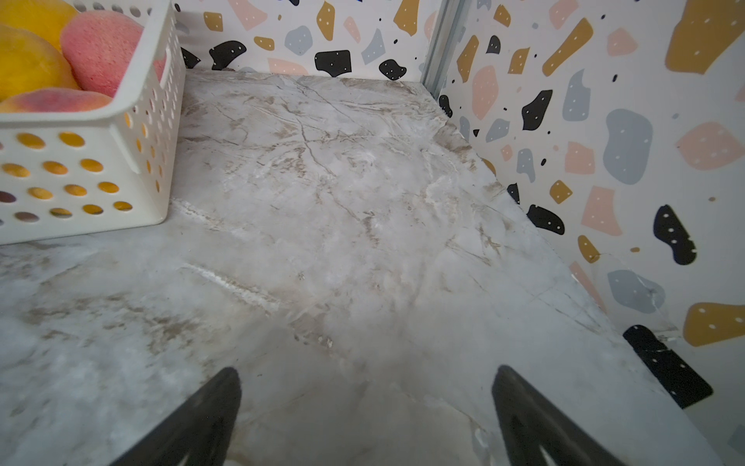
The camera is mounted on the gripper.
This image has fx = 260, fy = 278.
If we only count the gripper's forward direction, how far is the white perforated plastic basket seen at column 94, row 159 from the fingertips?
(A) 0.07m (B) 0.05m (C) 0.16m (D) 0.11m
(A) 0.07m
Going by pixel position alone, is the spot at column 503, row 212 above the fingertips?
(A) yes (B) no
(A) yes
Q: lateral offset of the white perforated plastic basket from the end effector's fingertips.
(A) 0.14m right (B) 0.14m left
(B) 0.14m left
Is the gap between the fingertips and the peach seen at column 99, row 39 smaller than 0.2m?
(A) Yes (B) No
(B) No
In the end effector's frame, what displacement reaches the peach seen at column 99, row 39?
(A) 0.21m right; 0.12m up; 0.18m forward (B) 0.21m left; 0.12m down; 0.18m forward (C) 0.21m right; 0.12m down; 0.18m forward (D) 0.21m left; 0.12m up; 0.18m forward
(D) 0.21m left; 0.12m up; 0.18m forward
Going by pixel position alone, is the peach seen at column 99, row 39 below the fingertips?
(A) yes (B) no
(B) no
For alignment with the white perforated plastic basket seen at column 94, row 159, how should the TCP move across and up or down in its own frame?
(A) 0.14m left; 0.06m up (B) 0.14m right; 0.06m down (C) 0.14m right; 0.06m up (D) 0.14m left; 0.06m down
(A) 0.14m left; 0.06m up
